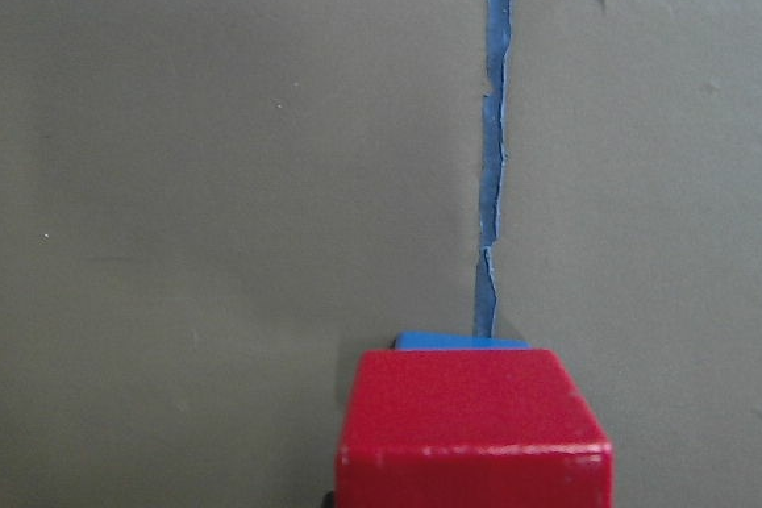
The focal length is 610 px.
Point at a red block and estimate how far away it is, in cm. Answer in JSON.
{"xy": [503, 438], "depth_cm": 13.0}
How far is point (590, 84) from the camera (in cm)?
23.0
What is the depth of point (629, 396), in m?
0.235
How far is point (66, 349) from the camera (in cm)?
23.4
